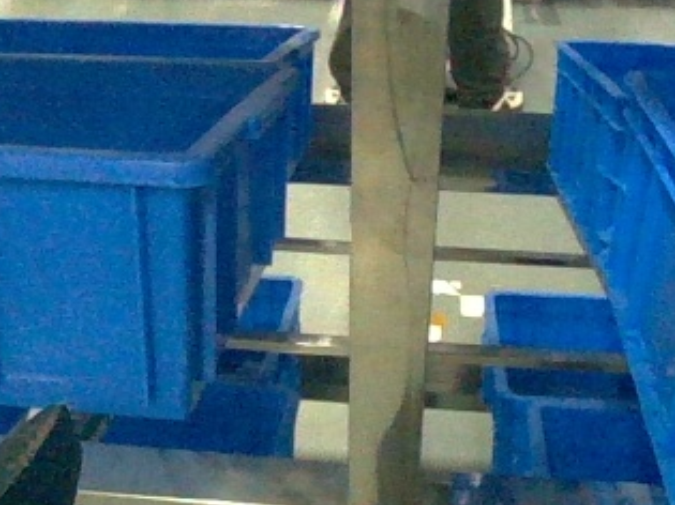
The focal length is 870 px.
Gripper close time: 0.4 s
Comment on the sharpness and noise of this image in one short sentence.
The image is soft and grainy, with blurry edges and visible noise.
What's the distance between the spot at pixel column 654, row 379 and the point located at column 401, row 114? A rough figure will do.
11 in
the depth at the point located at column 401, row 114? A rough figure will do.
14 in
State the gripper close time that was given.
0.4 s
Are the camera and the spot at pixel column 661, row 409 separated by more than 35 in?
no
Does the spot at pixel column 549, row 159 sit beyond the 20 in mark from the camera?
yes
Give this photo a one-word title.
Crates
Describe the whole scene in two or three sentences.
Blue plastic crates sit on both sides of a metal rack, with more blue crates lower down. A pale upright post stands in the middle, with horizontal metal bars running behind it. A light-coloured floor shows through the gaps, and dark shapes are partly visible at the top.
